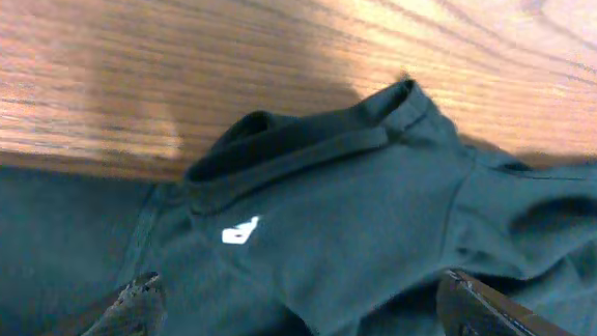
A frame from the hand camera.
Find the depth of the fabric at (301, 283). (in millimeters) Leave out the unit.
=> 164
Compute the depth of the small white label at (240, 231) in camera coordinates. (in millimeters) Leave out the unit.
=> 157
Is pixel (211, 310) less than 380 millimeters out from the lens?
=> yes
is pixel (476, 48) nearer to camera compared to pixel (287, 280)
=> no
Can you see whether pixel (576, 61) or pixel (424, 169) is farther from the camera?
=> pixel (576, 61)
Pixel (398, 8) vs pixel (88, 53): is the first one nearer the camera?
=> no
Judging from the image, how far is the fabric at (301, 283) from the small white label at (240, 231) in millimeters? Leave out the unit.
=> 40
